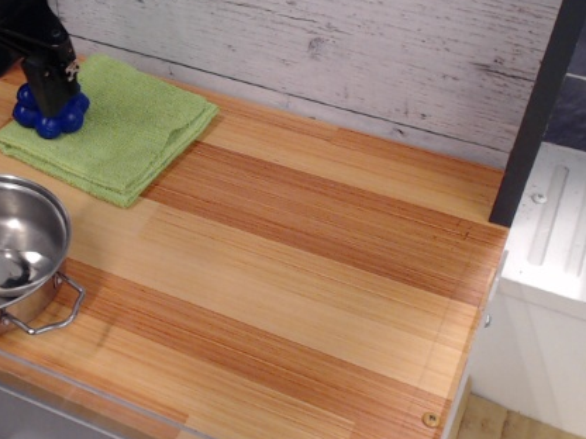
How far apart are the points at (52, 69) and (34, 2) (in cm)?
3.7
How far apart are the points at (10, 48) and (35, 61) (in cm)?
3.2
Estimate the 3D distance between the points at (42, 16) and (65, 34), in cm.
2.0
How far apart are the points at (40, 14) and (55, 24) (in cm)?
1.2
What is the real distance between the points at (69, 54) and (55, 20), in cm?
2.0
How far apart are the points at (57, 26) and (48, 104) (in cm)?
5.3
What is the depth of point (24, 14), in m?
0.462
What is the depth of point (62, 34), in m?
0.450
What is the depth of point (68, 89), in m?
0.507
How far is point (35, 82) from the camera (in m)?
0.475
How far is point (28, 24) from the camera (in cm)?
45.7
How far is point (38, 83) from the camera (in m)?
0.474
